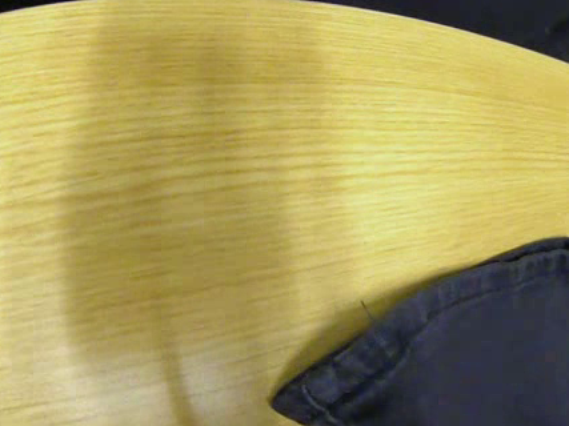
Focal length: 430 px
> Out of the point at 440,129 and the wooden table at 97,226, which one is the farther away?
the point at 440,129
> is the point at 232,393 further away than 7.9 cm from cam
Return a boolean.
true
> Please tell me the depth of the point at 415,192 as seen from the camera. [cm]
about 16.1 cm
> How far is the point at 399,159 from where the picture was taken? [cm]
about 16.3 cm
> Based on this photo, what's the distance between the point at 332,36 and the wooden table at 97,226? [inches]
about 4.9 in
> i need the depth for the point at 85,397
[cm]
about 10.5 cm
